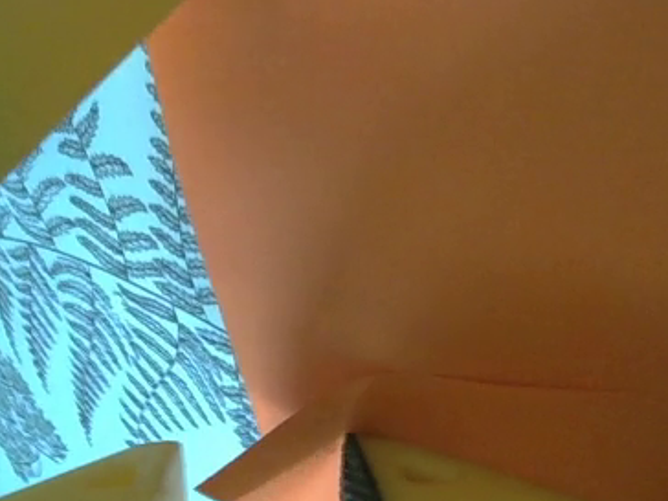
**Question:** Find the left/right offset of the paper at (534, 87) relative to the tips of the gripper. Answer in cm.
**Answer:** Estimate: 2.1 cm right.

